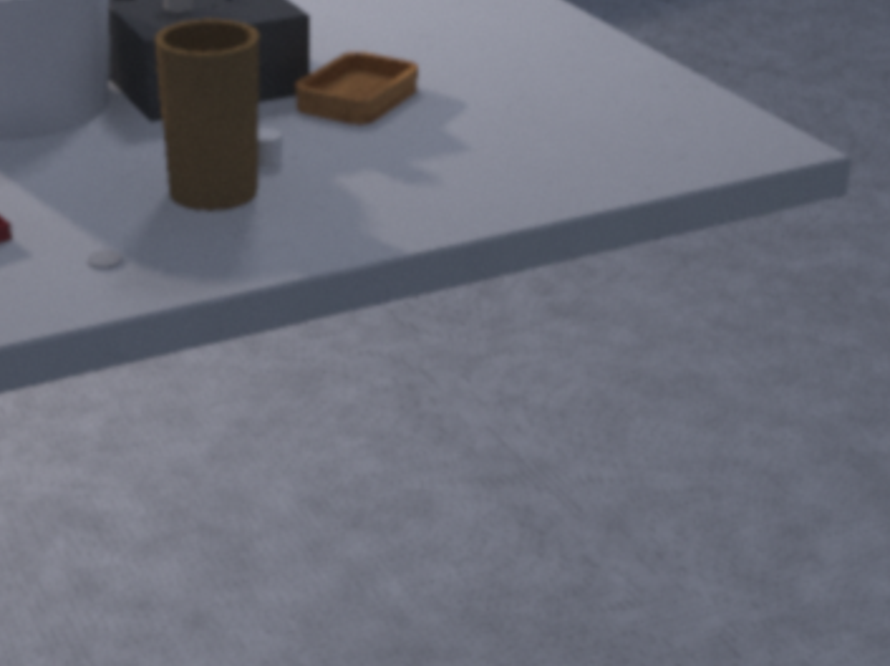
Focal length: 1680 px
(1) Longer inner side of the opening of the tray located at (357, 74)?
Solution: 8 cm
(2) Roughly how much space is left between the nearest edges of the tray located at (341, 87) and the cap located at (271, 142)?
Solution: 7 cm
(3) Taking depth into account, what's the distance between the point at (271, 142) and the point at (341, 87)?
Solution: 14 cm
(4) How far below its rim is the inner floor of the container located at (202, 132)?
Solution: 10 cm
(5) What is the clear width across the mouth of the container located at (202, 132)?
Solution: 6 cm
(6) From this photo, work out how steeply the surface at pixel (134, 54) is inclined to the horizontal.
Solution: 90 degrees
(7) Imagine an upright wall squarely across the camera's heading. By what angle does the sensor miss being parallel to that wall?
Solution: 30 degrees
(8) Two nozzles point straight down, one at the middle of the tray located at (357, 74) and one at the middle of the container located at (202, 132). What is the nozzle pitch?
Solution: 18 cm
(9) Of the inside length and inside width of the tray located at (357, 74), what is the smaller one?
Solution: 5 cm
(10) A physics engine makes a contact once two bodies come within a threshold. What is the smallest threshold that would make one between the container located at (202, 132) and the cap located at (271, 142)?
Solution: 2 cm
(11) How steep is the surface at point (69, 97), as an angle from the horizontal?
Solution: 86 degrees
